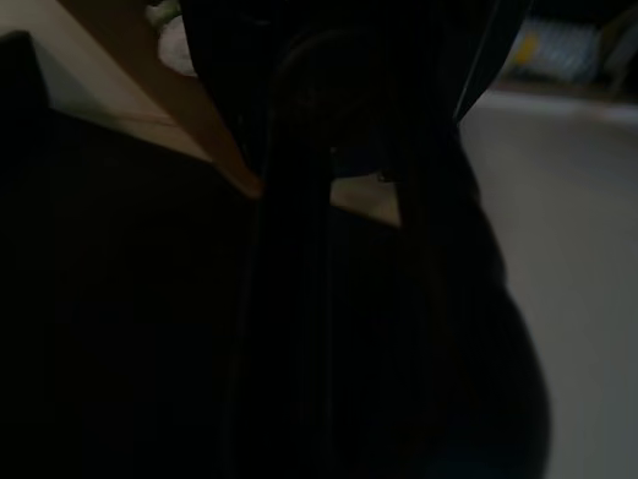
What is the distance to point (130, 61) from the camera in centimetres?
52.1

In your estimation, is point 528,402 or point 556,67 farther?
point 556,67

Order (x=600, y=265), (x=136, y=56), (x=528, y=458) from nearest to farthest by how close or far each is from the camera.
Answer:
(x=528, y=458) < (x=600, y=265) < (x=136, y=56)

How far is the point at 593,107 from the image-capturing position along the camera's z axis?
1.732 feet

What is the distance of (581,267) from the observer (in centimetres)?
33.5

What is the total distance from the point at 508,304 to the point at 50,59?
812 millimetres

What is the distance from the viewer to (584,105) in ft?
1.733

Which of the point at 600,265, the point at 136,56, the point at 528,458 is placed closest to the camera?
the point at 528,458

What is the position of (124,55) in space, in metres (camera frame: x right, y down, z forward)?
(-0.212, -0.200, 0.517)

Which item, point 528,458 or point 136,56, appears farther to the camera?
point 136,56

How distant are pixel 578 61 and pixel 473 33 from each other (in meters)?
0.554

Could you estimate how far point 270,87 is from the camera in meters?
0.068

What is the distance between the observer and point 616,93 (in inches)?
21.40

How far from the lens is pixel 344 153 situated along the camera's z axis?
6.5 centimetres

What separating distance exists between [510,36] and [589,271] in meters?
0.310

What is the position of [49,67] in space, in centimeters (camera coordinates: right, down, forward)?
(-40.3, -25.7, 70.2)

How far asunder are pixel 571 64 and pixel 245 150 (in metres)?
0.560

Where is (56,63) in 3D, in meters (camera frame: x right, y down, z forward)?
(-0.388, -0.262, 0.696)

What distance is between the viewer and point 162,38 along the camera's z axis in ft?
1.809

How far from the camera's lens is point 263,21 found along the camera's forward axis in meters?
0.065

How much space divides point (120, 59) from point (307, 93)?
1.719 feet

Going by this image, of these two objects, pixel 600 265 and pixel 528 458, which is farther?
pixel 600 265
